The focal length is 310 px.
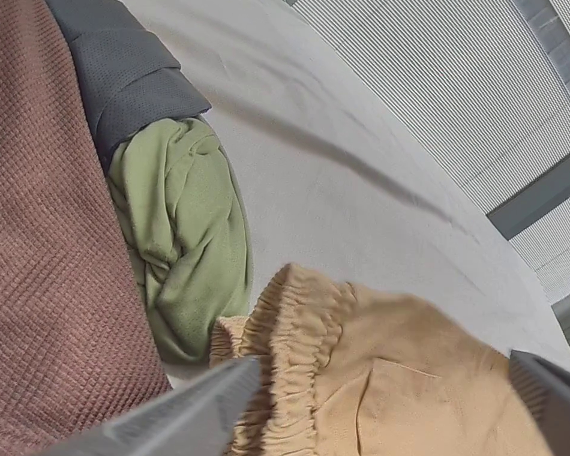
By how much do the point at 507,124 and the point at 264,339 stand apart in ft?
4.308

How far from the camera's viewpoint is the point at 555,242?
4.020 feet

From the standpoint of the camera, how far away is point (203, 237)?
0.160 metres

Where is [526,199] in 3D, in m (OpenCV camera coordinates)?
(1.079, -0.116, 1.118)

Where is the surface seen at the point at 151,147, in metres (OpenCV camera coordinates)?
(-0.070, -0.040, 0.158)

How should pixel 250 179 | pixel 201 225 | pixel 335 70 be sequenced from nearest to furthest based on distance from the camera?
pixel 201 225, pixel 250 179, pixel 335 70

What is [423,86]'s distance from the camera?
97.7cm

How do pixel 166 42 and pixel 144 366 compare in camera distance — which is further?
pixel 166 42

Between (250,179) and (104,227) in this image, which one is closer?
(104,227)

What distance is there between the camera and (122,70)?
0.513 feet

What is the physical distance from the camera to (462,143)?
107.5cm

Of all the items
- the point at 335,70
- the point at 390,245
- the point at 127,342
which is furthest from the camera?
the point at 335,70

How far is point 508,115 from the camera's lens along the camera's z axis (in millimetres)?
957

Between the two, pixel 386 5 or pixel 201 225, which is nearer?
pixel 201 225

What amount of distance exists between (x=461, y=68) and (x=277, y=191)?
3.376 feet

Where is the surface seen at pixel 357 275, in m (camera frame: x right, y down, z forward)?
(0.066, 0.045, 0.285)

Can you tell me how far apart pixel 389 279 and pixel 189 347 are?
0.227 m

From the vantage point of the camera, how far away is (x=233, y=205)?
0.192 meters

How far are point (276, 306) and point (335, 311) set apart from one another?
0.026 metres

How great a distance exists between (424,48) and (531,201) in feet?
2.770

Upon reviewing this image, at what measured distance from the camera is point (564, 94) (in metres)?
0.837

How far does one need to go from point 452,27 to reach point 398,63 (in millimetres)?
231

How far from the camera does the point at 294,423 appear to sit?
4.12 inches
